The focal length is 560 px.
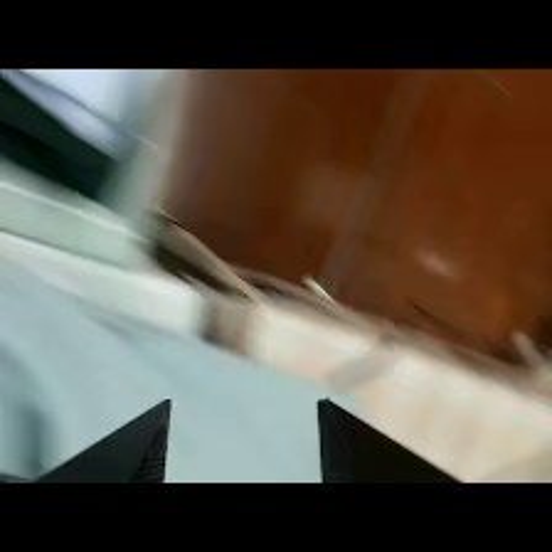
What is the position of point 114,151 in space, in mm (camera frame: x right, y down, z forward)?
(-77, -96, 350)

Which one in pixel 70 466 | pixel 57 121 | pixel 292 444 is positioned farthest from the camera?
pixel 292 444

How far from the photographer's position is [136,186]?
0.363 metres

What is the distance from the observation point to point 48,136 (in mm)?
330

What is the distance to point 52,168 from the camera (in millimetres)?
336

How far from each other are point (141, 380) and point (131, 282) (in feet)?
0.237

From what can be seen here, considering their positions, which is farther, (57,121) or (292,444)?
(292,444)

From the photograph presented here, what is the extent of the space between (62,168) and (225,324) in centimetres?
15.9

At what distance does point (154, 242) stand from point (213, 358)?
10.1 cm

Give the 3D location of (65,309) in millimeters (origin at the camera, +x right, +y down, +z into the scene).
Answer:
(-111, 2, 361)

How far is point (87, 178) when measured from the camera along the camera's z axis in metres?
0.346

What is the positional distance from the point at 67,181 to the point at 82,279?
0.062 m

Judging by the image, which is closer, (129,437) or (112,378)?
(129,437)

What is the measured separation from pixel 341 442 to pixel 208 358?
26.1cm

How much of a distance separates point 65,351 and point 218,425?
0.136 m

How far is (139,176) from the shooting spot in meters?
0.362

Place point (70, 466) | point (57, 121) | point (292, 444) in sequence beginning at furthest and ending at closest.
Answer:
point (292, 444), point (57, 121), point (70, 466)

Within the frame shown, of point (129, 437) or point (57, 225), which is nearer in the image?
point (129, 437)

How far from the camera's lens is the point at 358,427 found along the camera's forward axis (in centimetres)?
16.8

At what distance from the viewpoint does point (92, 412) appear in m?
0.386

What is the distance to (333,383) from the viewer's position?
49.2 centimetres

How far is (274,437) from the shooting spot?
47.0cm

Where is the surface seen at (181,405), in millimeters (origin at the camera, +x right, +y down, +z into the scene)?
(-43, 73, 420)
